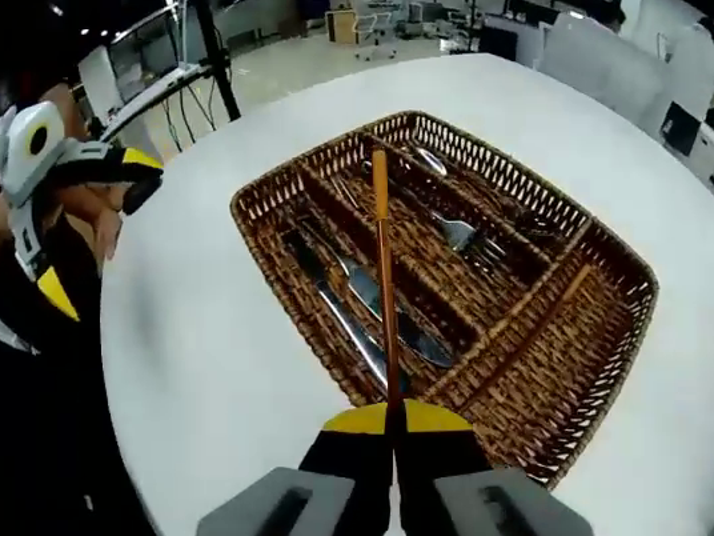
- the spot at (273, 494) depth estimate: 4.9 cm
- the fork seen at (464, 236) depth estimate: 23.6 cm
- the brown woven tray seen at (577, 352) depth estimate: 17.1 cm
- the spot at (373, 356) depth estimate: 20.2 cm
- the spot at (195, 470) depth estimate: 16.6 cm
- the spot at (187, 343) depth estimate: 23.6 cm
